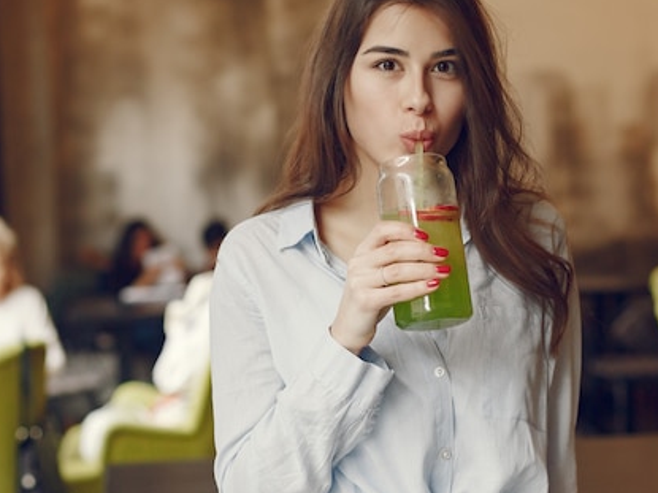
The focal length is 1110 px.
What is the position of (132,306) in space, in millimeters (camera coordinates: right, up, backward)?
(-1109, -340, -6237)

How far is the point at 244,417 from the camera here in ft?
4.38

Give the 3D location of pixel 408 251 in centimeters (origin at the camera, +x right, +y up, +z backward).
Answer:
(9, -1, -122)

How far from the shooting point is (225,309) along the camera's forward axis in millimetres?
1380

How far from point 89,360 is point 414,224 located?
20.2ft

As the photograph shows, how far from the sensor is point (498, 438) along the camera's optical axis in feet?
4.36

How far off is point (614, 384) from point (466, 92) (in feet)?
17.5

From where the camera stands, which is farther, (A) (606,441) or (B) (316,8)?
(B) (316,8)

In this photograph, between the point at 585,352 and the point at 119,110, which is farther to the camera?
the point at 119,110

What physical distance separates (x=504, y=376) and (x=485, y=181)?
0.27 m

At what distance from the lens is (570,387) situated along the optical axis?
1451 millimetres

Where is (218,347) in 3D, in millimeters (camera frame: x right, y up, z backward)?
(-137, -126, -1371)

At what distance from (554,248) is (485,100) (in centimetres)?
23

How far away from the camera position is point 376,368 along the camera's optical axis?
126cm

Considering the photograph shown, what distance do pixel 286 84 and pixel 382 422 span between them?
6.79 meters

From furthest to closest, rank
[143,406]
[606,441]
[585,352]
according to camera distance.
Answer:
[585,352] > [143,406] > [606,441]

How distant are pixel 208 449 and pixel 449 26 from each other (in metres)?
2.65

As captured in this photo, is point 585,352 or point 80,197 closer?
point 585,352

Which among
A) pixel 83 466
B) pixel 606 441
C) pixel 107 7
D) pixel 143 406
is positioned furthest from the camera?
pixel 107 7

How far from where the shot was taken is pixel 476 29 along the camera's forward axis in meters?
1.39

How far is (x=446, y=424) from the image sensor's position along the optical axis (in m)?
1.33

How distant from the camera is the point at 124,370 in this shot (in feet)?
20.3

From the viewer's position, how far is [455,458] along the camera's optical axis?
1.32 metres
